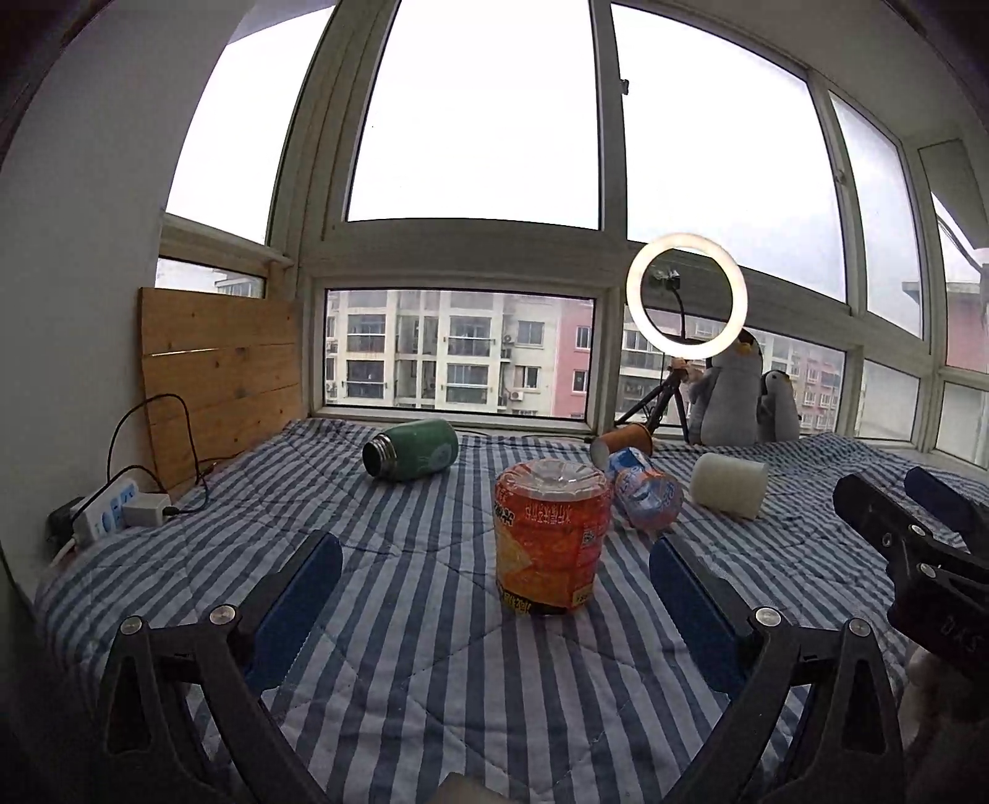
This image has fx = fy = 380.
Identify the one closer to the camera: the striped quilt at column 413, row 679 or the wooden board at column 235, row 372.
the striped quilt
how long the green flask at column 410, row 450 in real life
135 mm
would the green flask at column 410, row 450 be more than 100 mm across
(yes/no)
no
